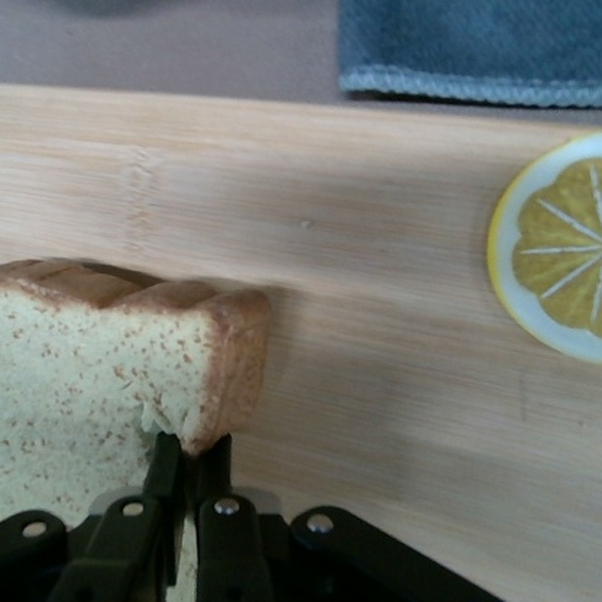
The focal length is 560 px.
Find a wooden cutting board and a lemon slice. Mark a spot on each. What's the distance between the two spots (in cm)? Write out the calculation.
Wooden cutting board: pixel (533, 468), depth ≈ 15.7 cm
Lemon slice: pixel (591, 229), depth ≈ 13.7 cm
Gap in the image plane ≈ 6.7 cm
Depth gap = 15.7 - 13.7 = 2.0 cm
Distance = √(gap in the image plane² + depth gap²) = √(6.7² + 2.0²) = 7.0 cm
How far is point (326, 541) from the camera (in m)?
0.103
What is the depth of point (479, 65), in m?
0.148
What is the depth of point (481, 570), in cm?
16.9
